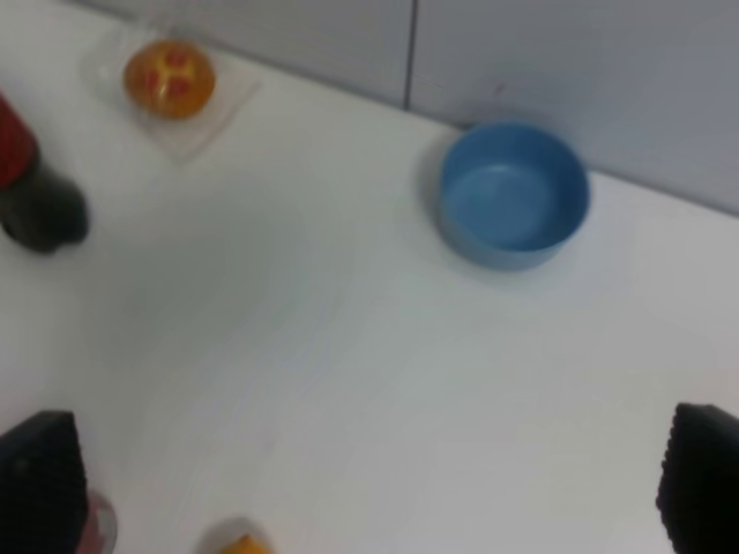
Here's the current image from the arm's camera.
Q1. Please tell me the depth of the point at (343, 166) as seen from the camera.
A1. I'd say 0.587 meters.

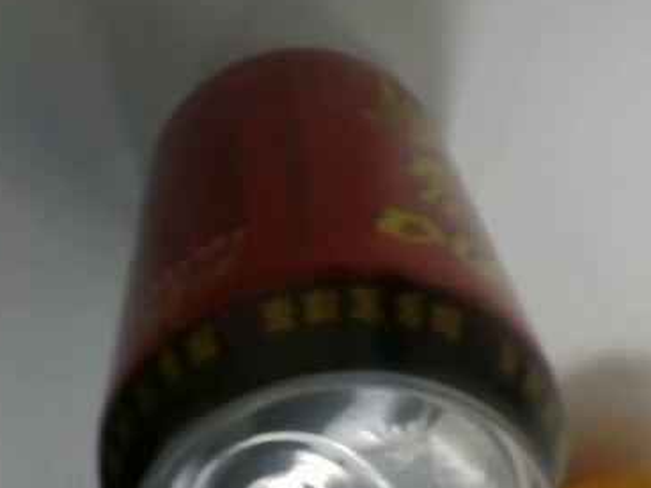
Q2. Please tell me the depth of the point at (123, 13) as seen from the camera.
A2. I'd say 0.210 meters.

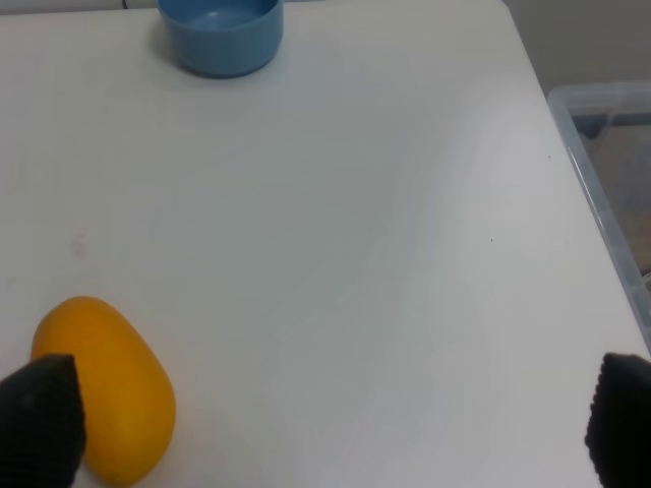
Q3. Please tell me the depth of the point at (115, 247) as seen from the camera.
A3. I'd say 0.458 meters.

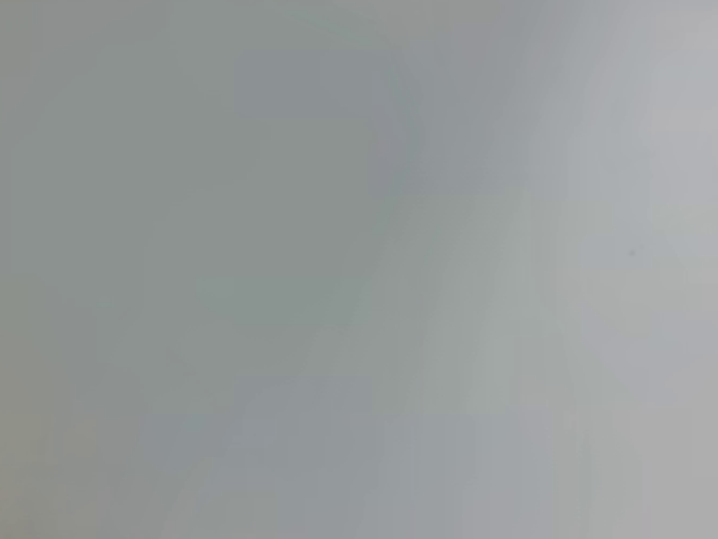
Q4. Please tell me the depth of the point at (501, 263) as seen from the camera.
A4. I'd say 0.467 meters.

